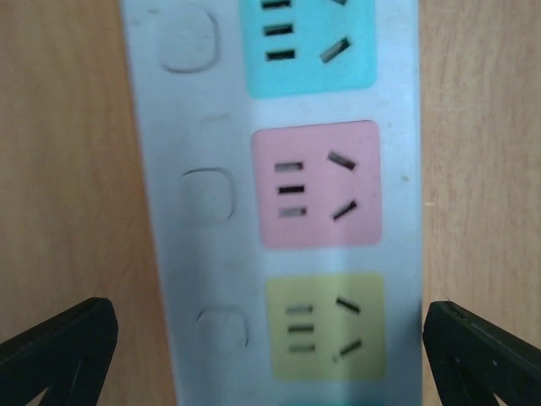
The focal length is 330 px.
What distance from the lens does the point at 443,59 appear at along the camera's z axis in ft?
0.362

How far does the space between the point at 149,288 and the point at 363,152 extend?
0.321 ft

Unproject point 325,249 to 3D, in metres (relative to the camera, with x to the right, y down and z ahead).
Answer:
(0.016, 0.014, 0.093)

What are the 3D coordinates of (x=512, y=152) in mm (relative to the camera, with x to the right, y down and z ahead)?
(85, -17, 113)

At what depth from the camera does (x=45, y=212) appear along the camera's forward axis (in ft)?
0.430

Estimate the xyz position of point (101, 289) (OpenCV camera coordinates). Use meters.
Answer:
(-0.068, 0.036, 0.134)

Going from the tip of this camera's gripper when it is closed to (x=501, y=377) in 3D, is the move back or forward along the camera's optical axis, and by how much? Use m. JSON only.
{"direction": "back", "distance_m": 0.031}

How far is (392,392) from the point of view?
98 mm

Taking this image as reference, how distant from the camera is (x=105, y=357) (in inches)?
3.53

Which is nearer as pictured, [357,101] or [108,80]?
[357,101]

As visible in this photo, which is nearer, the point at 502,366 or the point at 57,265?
the point at 502,366

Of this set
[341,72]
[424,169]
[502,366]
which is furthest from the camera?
[424,169]

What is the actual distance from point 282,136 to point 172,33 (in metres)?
0.040

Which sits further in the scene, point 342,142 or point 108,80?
point 108,80

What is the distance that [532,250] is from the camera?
11.8 cm

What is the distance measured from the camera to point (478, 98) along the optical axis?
111mm

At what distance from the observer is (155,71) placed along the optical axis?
0.089 meters

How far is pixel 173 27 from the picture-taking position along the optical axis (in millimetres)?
86

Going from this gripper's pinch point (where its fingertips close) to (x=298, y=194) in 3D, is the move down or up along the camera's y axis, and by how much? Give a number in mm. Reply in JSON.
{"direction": "up", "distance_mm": 36}

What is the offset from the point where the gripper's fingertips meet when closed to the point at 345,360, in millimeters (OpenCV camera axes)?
(22, 14, 3)

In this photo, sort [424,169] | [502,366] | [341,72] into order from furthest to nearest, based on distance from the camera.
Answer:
[424,169], [341,72], [502,366]

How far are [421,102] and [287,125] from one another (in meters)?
0.055

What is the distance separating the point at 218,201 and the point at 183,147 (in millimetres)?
18

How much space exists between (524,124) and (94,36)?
154mm

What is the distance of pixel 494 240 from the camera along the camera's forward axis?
0.389 feet

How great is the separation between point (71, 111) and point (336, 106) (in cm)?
9.9

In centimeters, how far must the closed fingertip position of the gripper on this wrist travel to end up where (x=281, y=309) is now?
0.4
